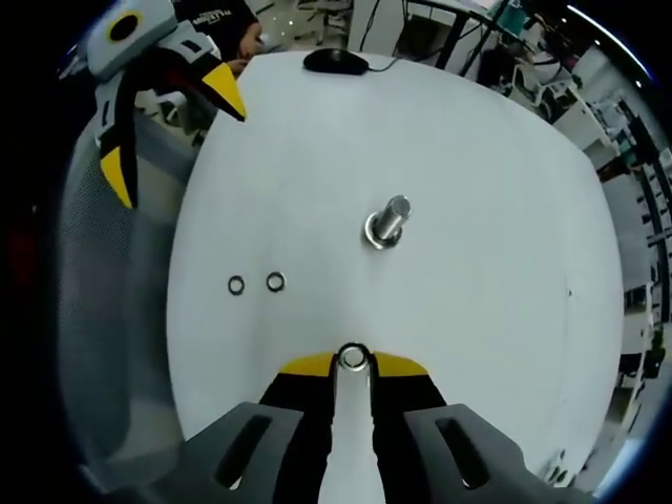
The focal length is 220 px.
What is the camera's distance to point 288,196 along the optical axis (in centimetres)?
22.1

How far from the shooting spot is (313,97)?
262mm

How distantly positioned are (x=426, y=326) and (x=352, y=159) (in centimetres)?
19.8

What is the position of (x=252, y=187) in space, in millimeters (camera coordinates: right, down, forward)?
(-100, -76, 221)

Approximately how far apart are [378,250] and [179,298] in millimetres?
217

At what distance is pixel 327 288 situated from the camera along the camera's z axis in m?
0.20

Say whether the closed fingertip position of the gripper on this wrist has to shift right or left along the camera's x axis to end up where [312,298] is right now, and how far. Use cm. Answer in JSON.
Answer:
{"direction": "left", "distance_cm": 3.3}

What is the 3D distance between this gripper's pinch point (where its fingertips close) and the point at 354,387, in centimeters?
8.6

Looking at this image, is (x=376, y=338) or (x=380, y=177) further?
(x=380, y=177)

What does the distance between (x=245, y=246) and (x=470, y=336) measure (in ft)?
0.84

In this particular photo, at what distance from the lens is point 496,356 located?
0.20 m

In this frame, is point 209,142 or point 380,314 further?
point 209,142

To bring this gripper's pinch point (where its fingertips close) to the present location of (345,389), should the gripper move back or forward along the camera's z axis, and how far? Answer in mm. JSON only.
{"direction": "forward", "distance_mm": 58}

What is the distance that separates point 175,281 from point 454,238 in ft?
1.02

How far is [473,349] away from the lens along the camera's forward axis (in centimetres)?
20.1

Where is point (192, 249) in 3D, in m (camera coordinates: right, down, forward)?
(-0.163, -0.008, 0.200)

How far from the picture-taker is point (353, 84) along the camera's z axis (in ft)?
0.91

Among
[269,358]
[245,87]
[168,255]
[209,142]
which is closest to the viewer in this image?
[269,358]

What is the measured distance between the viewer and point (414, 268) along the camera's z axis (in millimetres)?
216

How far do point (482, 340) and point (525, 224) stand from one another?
0.19m

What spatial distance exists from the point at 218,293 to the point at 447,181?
0.946 feet

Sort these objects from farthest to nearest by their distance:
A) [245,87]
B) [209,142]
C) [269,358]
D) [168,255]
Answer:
1. [245,87]
2. [209,142]
3. [168,255]
4. [269,358]

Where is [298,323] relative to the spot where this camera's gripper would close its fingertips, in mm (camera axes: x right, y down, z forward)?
(-46, 0, 69)

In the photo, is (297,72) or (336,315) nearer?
(336,315)

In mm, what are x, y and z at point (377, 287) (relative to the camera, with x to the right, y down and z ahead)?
(31, 29, 208)

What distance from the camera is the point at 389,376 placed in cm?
8.4

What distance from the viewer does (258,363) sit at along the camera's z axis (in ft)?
0.60
